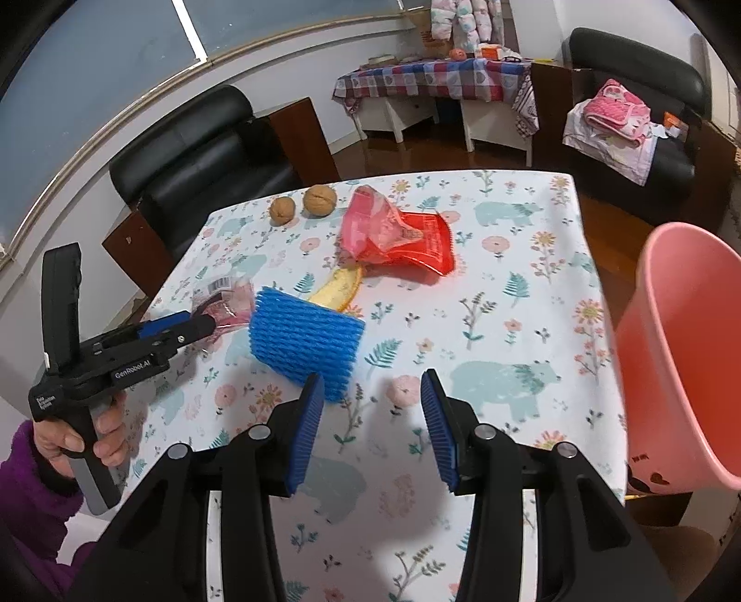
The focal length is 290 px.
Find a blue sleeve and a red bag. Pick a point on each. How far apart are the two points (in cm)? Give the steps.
Blue sleeve: at (304, 340), depth ≈ 18.2 cm
Red bag: at (398, 235), depth ≈ 22.5 cm
Gap across the image ≈ 10.3 cm
Depth gap = 22.5 − 18.2 = 4.3 cm
Total distance = √(gap across the image² + depth gap²) = √(10.3² + 4.3²) = 11.2 cm
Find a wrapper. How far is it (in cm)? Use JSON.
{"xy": [227, 300], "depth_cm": 22.0}
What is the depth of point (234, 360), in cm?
21.5
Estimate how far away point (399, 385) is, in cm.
16.9
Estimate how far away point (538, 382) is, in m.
0.141
